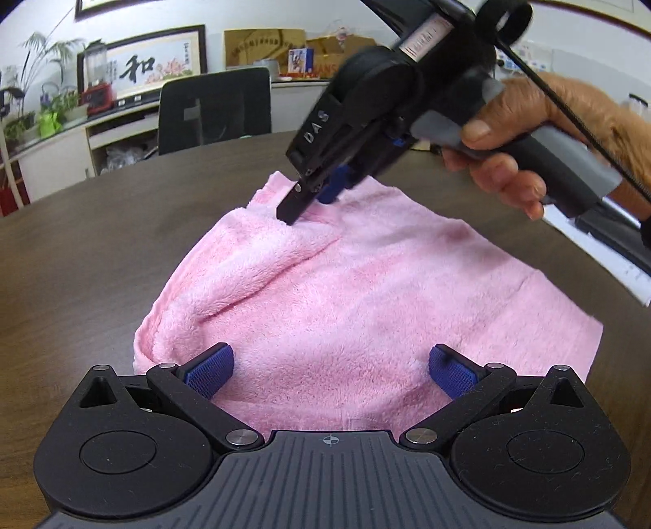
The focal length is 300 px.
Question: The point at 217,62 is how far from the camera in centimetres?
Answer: 149.9 centimetres

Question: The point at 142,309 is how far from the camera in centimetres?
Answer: 16.9 centimetres

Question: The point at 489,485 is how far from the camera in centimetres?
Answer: 4.0 centimetres

